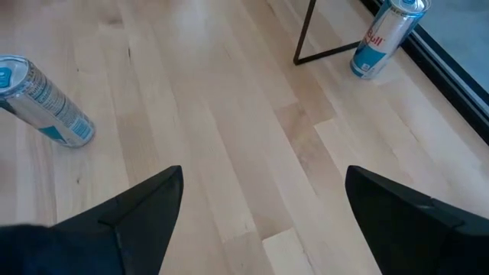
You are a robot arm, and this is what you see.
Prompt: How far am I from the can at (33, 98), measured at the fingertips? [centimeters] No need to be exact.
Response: Roughly 29cm.

